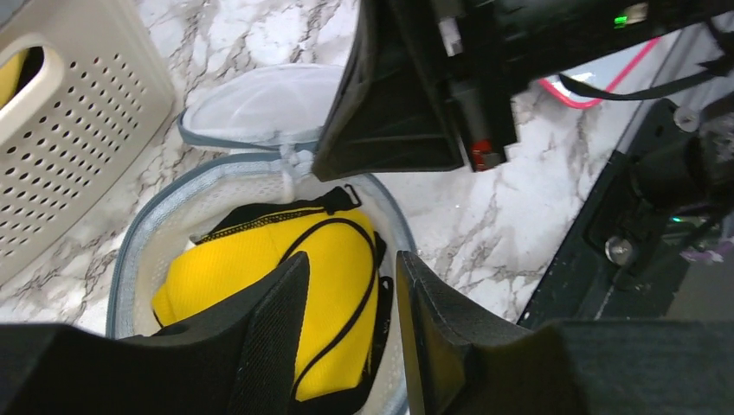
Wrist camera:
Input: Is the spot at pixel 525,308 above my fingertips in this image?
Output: no
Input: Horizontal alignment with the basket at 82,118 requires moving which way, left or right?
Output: left
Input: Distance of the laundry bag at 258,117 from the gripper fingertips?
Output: 13.0 centimetres
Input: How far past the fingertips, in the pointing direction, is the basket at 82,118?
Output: 9.9 centimetres
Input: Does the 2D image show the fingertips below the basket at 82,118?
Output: yes
